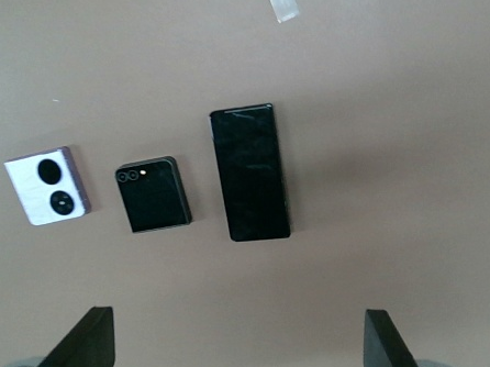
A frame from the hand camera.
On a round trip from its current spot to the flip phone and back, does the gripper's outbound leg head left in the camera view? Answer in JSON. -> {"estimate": "yes"}
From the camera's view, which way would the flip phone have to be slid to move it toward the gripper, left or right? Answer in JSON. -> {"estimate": "right"}
